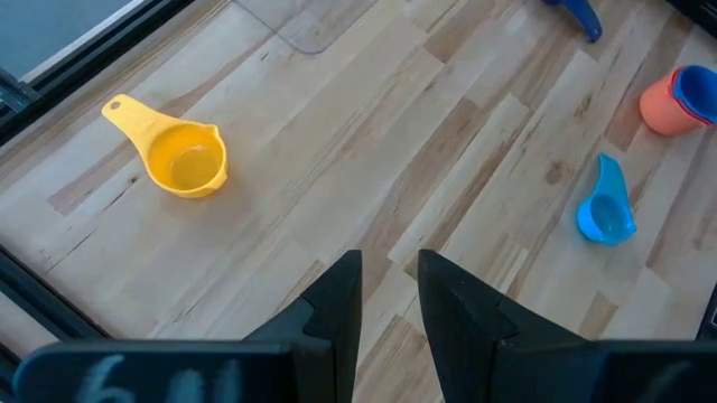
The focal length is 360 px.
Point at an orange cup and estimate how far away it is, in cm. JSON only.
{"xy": [668, 119], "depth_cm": 48.2}
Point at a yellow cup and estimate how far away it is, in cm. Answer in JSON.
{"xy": [177, 143], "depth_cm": 36.3}
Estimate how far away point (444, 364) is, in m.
0.085
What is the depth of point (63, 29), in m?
0.378
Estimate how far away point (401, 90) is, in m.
0.449
